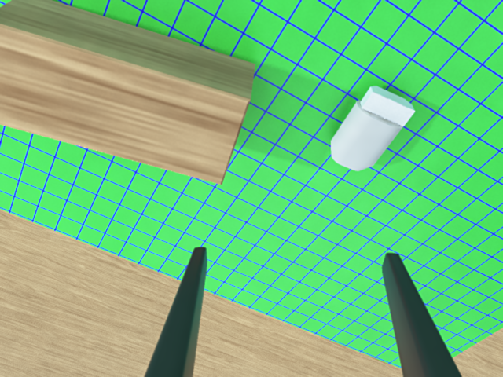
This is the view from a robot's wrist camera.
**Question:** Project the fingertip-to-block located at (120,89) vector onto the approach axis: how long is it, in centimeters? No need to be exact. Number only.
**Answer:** 7

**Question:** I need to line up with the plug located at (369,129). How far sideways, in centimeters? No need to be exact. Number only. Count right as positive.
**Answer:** 4

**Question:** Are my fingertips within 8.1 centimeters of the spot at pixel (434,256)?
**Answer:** No.

